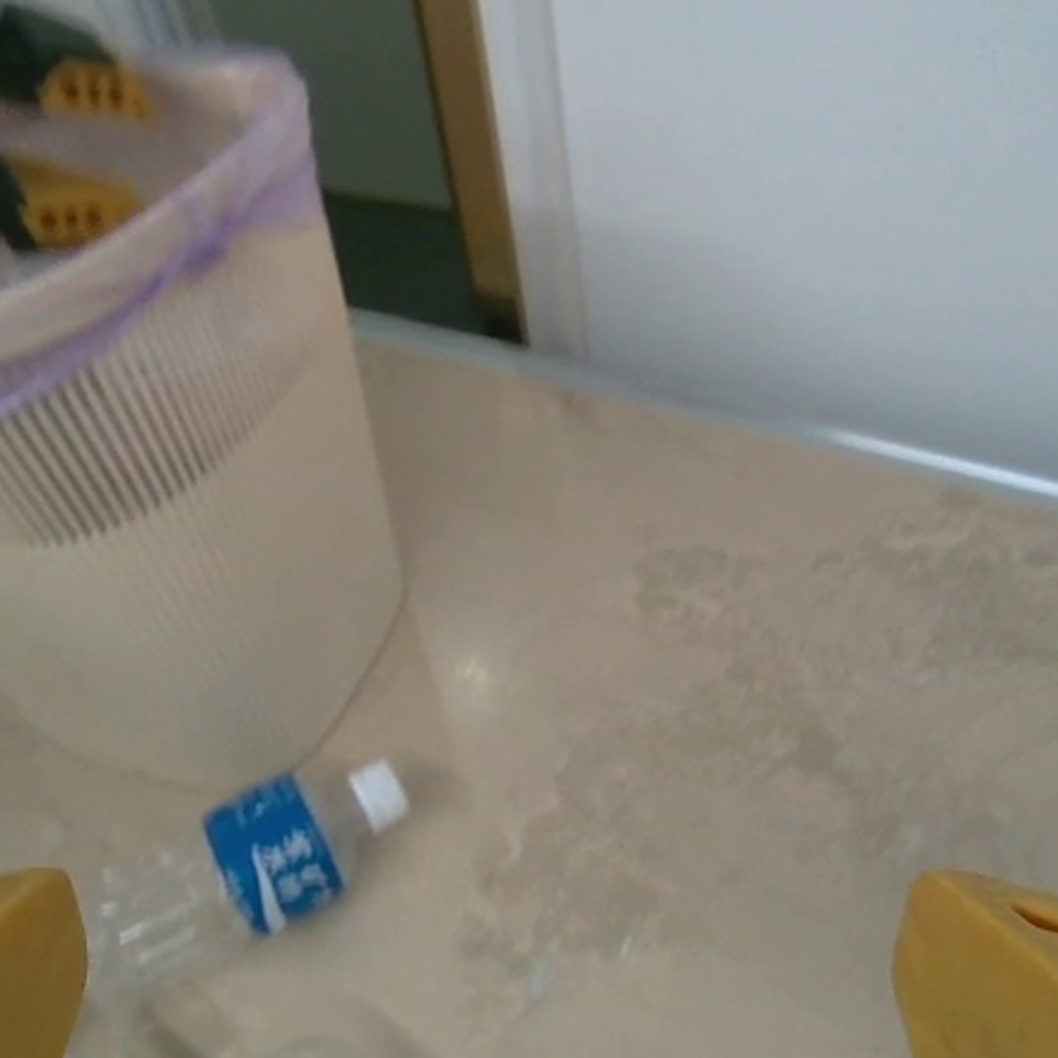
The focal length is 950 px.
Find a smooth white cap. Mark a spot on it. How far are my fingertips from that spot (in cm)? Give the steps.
Where the fingertips would meet: pixel (488, 914), depth ≈ 9.4 cm
Smooth white cap: pixel (377, 784), depth ≈ 45.5 cm
Forward = object depth − fingertip depth = 45.5 − 9.4 = 36.1 cm
Right of the fingertips ≈ -5.0 cm
Down from the fingertips ≈ 6.8 cm
Distance = √(forward² + right² + down²) = √(36.1² + (-5.0)² + 6.8²) = 37.1 cm
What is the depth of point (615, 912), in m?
0.435
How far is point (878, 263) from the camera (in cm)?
63.7
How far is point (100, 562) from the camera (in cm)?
37.8
